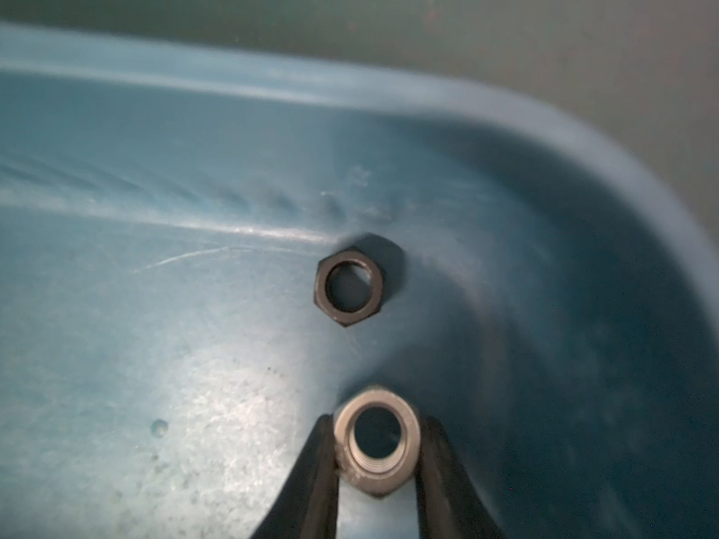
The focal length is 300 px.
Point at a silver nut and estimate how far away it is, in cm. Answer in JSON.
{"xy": [351, 459], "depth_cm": 7.4}
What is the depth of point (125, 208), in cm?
9.8
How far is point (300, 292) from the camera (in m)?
0.10
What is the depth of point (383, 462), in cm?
7.3
